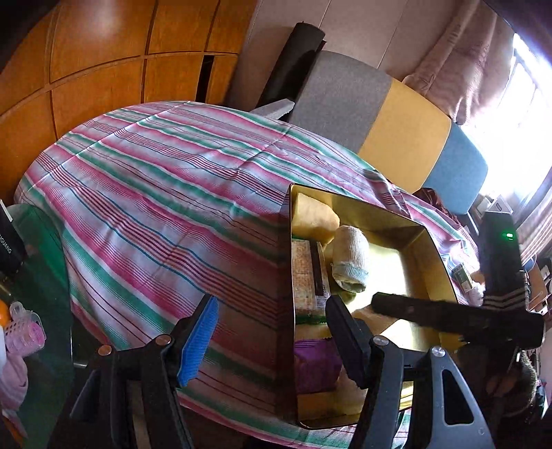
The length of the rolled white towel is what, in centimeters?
~8.0 cm

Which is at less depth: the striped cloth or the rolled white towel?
the rolled white towel

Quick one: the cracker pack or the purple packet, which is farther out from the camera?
the cracker pack

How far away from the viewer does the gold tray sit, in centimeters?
~27.7 cm

